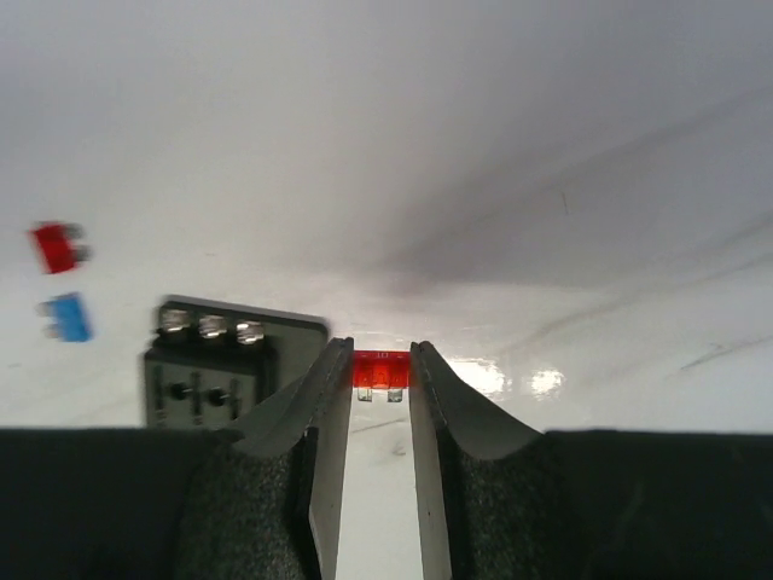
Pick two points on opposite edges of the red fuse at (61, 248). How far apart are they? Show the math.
Actual size ≈ 1.9 cm
Edges: (51, 222), (70, 268)
Size in pixels = √((70 - 51)² + (268 - 222)²) = 50 px
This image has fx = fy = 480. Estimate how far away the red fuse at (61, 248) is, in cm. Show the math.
Distance from the camera = focal length × actual size / size in pixels = 480 × 1.9 / 50 = 18.2 cm
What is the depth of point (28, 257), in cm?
19.1
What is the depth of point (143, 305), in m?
0.19
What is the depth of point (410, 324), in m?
0.18
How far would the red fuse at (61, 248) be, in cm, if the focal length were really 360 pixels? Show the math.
Distance from the camera = focal length × actual size / size in pixels = 360 × 1.9 / 50 = 13.7 cm
